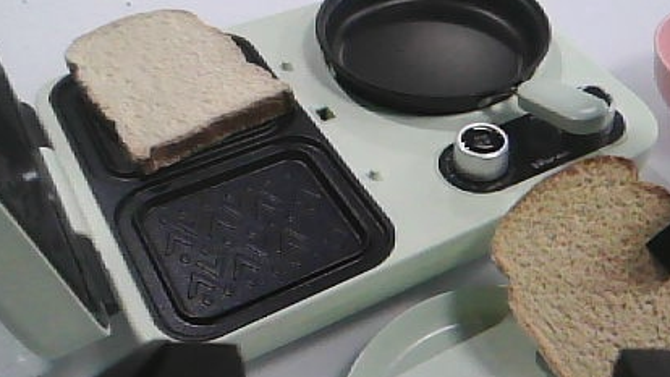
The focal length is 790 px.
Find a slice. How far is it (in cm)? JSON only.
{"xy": [165, 76], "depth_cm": 51.4}
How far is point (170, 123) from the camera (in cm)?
48.3
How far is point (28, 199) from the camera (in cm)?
38.2
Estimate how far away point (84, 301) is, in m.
0.345
